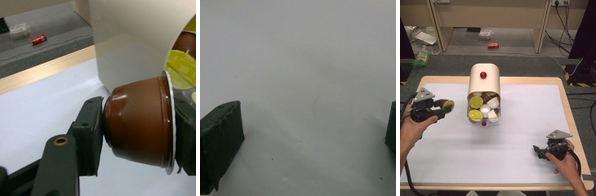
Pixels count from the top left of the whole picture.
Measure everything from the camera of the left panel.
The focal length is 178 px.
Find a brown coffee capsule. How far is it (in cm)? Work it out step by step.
Location: (139, 120)
Endpoints: (104, 122), (171, 122)
Size in the image = 171 − 104 = 67 px
Physical size ≈ 3.3 cm
Depth = focal length × physical size / size in the image = 178 × 3.3 / 67 = 8.8 cm
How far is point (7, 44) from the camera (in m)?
1.683
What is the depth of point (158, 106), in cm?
8.1
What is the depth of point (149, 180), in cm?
25.4
